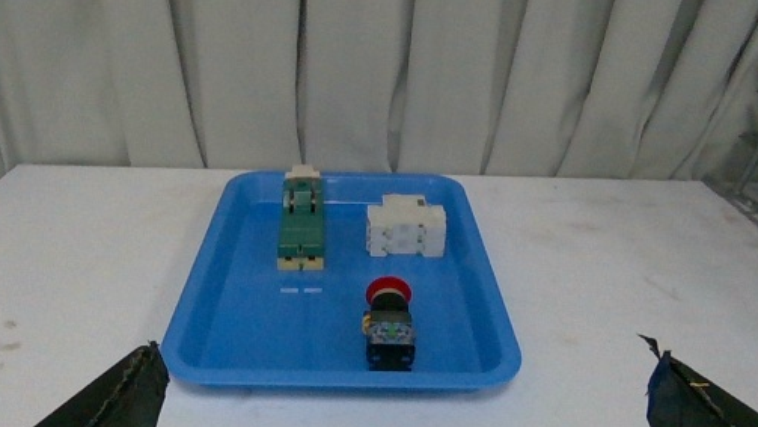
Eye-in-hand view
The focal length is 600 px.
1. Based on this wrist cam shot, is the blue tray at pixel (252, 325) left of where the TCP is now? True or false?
true
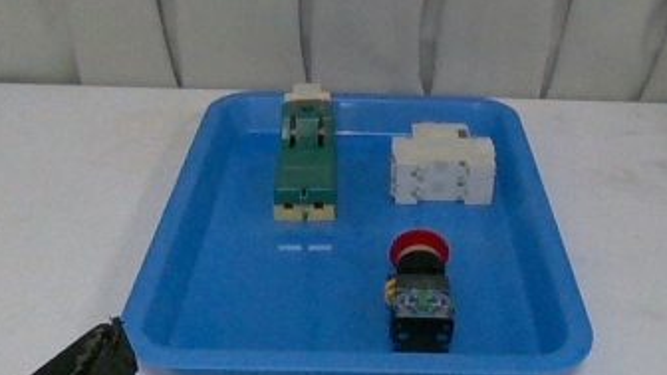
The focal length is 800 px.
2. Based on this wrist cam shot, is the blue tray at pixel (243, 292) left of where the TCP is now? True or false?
true
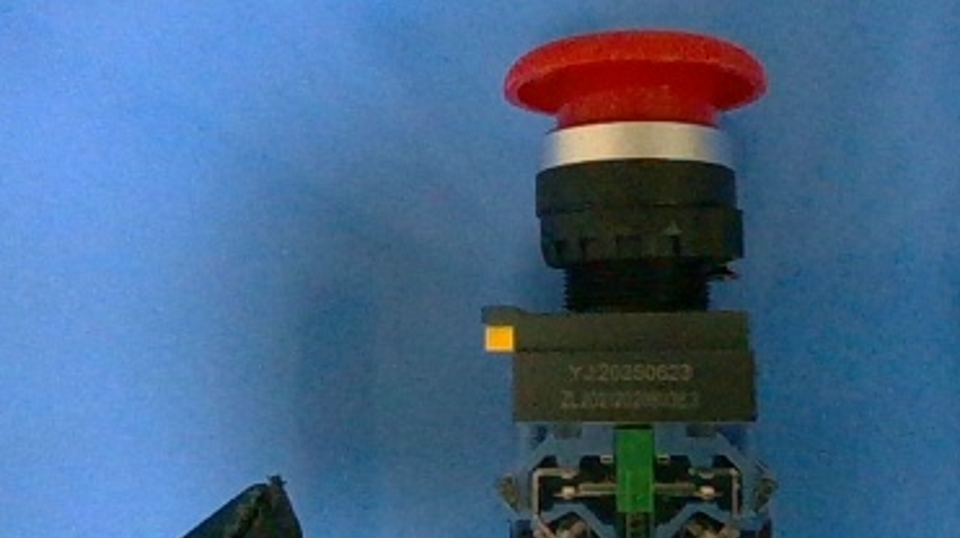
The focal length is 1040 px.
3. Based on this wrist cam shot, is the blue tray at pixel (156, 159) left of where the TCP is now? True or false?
true
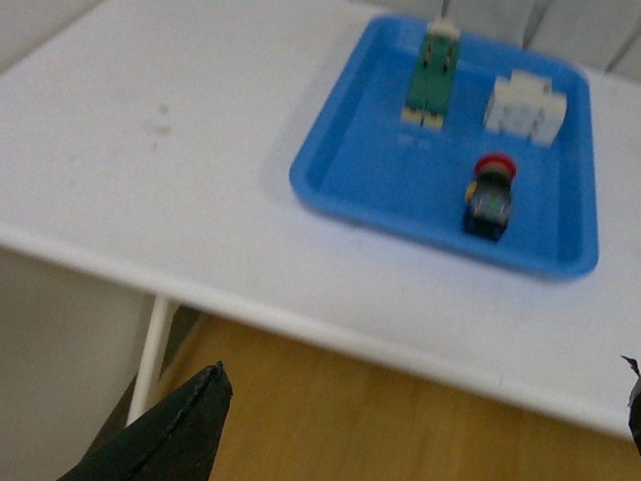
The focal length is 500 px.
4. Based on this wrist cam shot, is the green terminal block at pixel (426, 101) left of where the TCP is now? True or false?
false
